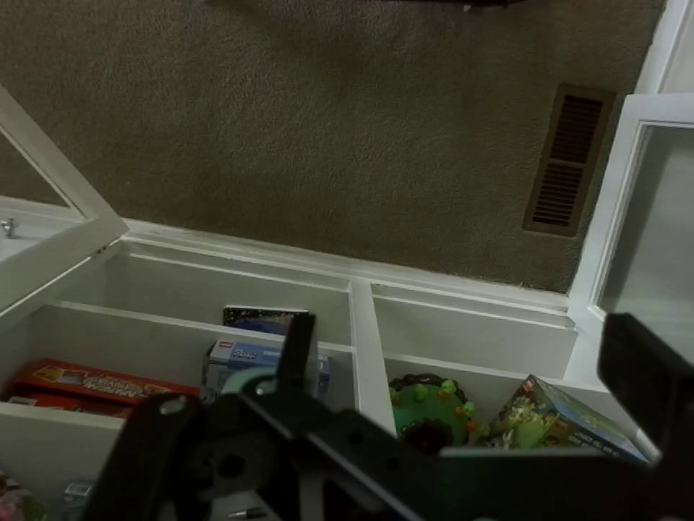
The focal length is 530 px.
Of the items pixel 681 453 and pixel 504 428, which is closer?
pixel 681 453

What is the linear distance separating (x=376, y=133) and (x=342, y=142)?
0.078m

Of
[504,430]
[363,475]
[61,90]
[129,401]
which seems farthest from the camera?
[61,90]

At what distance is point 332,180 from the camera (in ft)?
3.951

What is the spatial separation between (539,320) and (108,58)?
3.625 feet

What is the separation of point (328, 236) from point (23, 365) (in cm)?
65.1

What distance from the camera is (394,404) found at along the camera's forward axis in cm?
87.8

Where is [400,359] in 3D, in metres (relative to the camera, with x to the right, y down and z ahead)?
(0.092, 0.171, 0.913)

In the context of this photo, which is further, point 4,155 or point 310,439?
point 4,155

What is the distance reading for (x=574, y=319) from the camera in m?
1.205

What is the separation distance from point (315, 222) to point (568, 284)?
63.8cm

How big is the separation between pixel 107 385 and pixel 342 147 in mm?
668

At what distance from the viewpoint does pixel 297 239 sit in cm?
125.1

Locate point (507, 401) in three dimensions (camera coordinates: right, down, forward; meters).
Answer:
(0.283, 0.250, 0.928)

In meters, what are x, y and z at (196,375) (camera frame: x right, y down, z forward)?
(-0.254, 0.194, 0.901)

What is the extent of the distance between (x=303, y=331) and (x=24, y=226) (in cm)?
105.9

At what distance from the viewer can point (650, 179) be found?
108.8 centimetres

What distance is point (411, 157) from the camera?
3.892 feet

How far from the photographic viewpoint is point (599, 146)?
1185mm

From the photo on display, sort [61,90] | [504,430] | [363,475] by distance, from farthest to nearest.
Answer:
[61,90] → [504,430] → [363,475]

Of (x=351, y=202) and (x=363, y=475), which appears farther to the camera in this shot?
(x=351, y=202)

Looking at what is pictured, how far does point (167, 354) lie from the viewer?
890 mm

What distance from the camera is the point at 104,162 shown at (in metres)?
1.196
